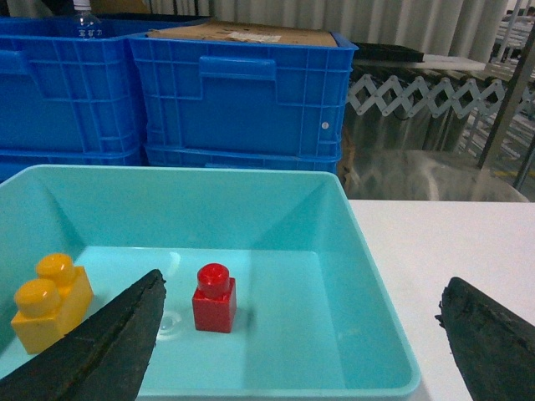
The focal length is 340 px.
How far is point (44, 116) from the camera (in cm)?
47.2
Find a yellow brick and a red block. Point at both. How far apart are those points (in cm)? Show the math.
Yellow brick: at (49, 302), depth ≈ 24.6 cm
Red block: at (215, 299), depth ≈ 27.0 cm
Difference in the image plane ≈ 11.8 cm
Depth difference = 27.0 − 24.6 = 2.4 cm
Distance = √(difference in the image plane² + depth difference²) = √(11.8² + 2.4²) = 12.0 cm
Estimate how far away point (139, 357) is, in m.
0.082
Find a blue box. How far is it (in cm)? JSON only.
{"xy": [380, 330], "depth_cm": 19.1}
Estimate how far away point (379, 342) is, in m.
0.193
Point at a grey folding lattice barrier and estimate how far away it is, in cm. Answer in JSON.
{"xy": [426, 95], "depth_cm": 123.9}
